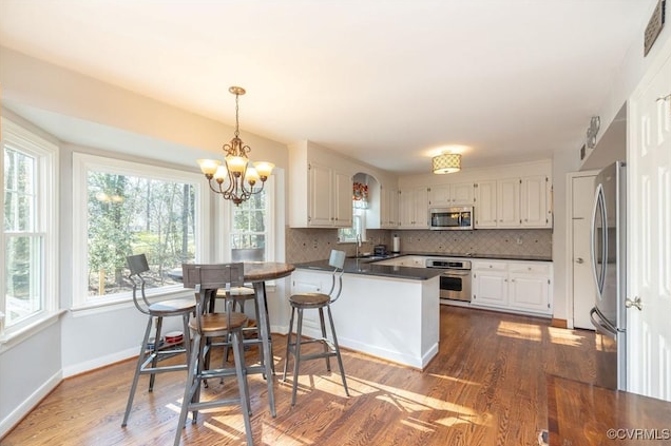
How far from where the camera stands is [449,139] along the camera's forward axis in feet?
11.8

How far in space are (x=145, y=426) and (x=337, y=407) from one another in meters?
1.27

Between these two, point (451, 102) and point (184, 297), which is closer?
point (451, 102)

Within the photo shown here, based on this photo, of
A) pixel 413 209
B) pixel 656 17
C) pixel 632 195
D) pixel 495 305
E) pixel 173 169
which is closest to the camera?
pixel 656 17

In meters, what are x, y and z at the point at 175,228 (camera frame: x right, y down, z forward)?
(-1.85, 0.06, 3.58)

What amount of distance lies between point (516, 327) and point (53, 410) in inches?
188

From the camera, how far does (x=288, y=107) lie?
2666mm

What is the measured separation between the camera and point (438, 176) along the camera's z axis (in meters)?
5.61

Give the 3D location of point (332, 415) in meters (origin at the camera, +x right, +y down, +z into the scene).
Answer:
(-0.02, 1.33, 2.14)

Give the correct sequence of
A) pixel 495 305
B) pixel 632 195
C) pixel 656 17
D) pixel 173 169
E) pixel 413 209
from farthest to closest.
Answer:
pixel 413 209, pixel 495 305, pixel 173 169, pixel 632 195, pixel 656 17

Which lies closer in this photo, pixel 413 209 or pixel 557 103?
pixel 557 103

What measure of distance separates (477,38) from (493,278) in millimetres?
4044

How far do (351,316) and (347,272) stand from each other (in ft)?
1.81

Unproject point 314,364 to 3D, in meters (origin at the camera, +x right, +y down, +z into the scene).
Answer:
(-0.20, 1.35, 2.96)

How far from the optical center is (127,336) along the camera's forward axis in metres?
3.04

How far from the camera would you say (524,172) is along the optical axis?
4767mm

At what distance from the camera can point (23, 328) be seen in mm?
2157

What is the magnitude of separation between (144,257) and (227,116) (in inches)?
57.1

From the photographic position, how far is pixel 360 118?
9.62 feet

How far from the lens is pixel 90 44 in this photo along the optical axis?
5.80ft

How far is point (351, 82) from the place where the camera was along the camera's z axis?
221cm

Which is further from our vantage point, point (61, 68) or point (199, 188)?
point (199, 188)

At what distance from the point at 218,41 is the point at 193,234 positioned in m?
2.54
